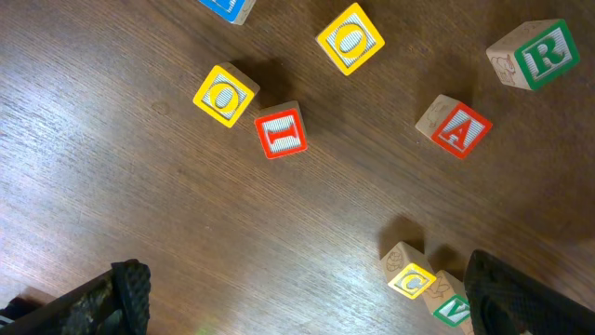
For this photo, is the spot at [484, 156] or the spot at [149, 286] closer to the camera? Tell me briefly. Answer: The spot at [149, 286], by the look of it.
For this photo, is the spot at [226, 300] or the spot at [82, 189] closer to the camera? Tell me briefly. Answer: The spot at [82, 189], by the look of it.
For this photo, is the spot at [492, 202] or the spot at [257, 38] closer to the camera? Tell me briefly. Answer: The spot at [257, 38], by the look of it.
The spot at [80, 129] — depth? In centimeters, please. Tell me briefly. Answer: Close to 23.8 centimeters.
